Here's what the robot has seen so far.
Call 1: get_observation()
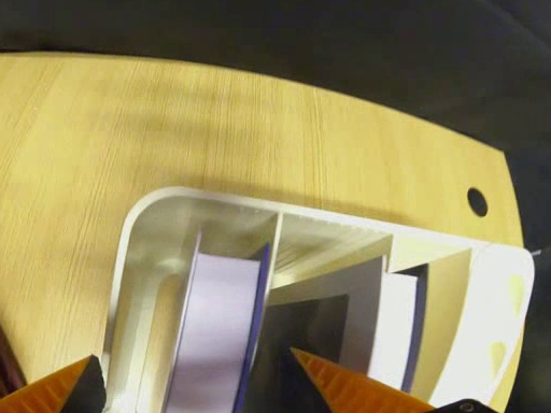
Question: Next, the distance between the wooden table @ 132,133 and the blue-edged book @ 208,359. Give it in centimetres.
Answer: 30.7 centimetres.

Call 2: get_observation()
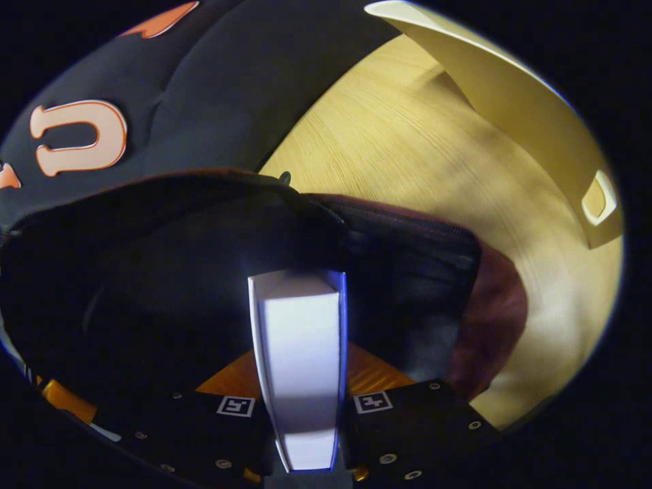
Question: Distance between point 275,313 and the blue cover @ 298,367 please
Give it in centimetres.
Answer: 2.6 centimetres.

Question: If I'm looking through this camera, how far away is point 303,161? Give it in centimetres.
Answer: 37.7 centimetres.

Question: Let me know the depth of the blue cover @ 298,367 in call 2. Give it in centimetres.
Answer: 7.1 centimetres.

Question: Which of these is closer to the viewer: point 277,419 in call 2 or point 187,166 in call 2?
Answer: Point 277,419 in call 2.

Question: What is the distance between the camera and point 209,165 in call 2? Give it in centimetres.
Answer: 36.0 centimetres.

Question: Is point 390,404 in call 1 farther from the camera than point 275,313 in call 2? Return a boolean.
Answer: True

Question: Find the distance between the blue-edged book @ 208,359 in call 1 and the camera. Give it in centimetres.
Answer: 12.2 centimetres.

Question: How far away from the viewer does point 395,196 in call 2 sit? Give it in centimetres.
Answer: 26.2 centimetres.

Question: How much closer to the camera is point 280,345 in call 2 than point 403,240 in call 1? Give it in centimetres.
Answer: 15.9 centimetres.

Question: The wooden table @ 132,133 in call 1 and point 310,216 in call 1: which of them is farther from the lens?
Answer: The wooden table @ 132,133 in call 1.

